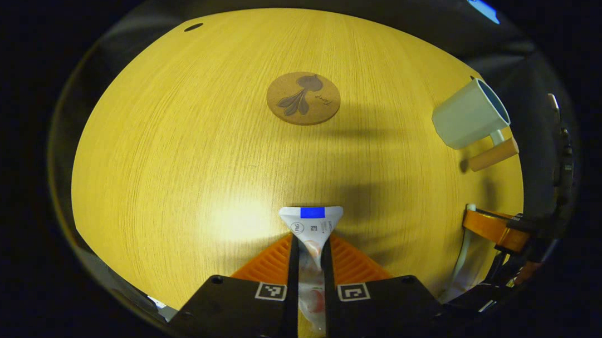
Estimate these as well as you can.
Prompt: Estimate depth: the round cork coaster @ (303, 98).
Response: Seen from the camera, the round cork coaster @ (303, 98) lies at a depth of 180 mm.

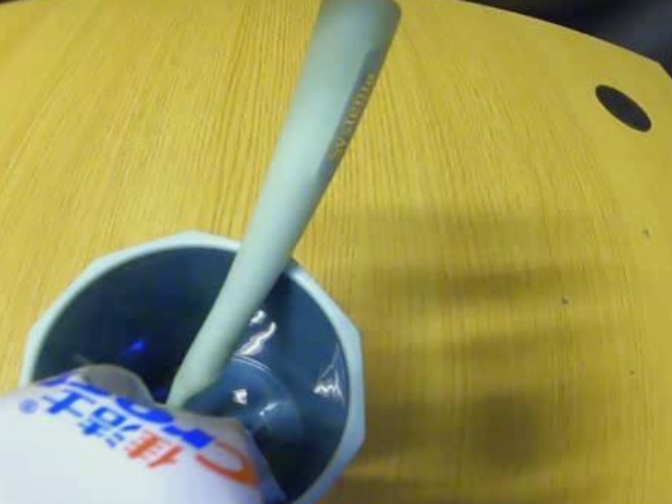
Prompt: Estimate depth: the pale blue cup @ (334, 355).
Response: Seen from the camera, the pale blue cup @ (334, 355) lies at a depth of 105 mm.

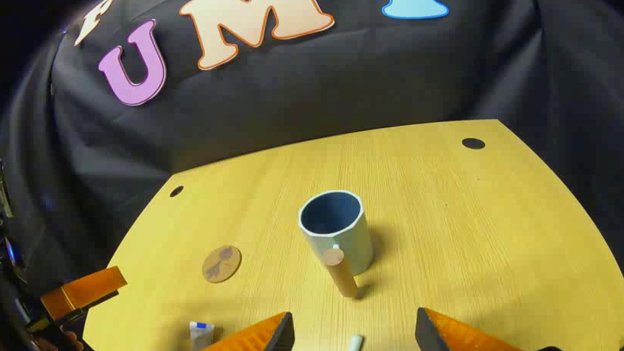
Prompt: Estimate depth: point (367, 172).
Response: Seen from the camera, point (367, 172) lies at a depth of 479 mm.

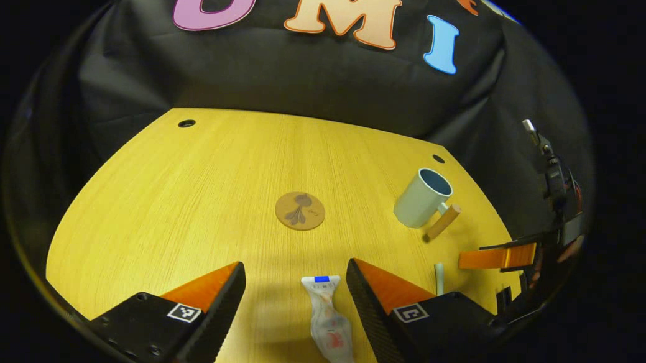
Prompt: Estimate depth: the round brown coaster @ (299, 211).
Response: Seen from the camera, the round brown coaster @ (299, 211) lies at a depth of 311 mm.

